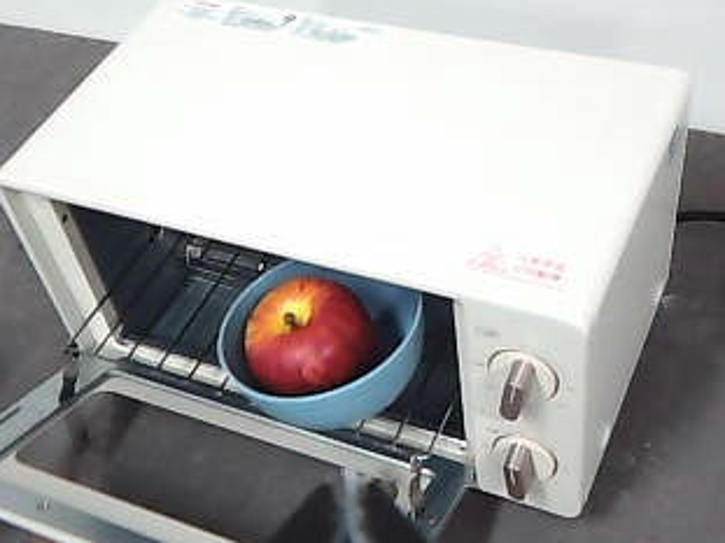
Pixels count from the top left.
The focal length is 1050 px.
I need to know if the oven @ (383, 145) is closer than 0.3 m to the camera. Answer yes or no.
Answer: no
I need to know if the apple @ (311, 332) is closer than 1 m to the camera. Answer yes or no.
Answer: yes
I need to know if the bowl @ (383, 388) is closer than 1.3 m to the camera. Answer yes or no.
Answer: yes
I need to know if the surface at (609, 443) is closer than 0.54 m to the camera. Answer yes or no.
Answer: no
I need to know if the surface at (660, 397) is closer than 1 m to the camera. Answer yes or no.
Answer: yes
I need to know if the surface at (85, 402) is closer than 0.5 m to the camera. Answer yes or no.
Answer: no
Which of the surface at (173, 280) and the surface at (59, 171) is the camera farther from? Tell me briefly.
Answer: The surface at (173, 280), I'd say.
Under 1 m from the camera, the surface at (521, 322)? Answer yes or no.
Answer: yes
